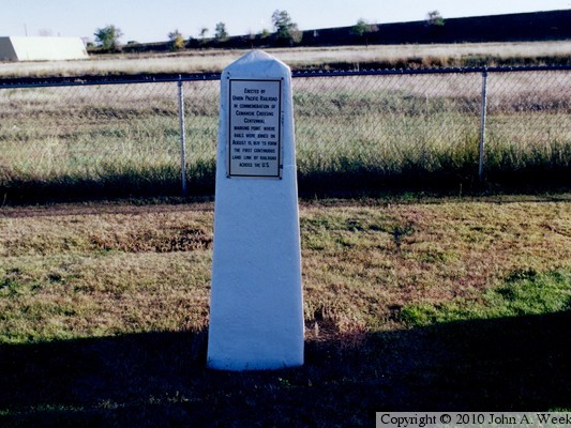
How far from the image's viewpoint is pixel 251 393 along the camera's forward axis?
12.0ft

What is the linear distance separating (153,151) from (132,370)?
19.0ft

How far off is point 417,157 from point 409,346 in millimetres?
4757

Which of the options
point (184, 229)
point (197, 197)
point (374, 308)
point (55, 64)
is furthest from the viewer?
point (55, 64)

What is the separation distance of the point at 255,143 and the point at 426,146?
218 inches

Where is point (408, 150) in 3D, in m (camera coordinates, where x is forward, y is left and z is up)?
(8.60, -1.72, 0.89)

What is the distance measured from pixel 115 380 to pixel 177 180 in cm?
481

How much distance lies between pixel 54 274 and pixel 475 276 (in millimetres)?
3765

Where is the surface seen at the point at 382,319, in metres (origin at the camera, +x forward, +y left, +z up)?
(4.61, -0.73, -0.79)

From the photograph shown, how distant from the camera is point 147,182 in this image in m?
8.38

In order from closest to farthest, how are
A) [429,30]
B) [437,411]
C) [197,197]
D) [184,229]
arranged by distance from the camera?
1. [437,411]
2. [184,229]
3. [197,197]
4. [429,30]

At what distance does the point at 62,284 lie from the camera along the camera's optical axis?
5.39 meters

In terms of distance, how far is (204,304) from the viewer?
16.1 ft

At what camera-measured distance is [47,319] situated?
15.4 feet

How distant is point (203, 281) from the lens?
5.38 metres

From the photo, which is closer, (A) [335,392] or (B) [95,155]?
(A) [335,392]

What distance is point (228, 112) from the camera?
3.64 meters

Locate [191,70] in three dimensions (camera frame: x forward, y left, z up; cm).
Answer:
(3021, 463, 708)

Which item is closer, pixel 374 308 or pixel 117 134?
pixel 374 308

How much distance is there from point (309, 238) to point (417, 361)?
8.63ft

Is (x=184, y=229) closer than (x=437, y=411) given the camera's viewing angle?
No

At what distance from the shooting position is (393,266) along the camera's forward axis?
563 centimetres

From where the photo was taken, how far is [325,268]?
5630mm
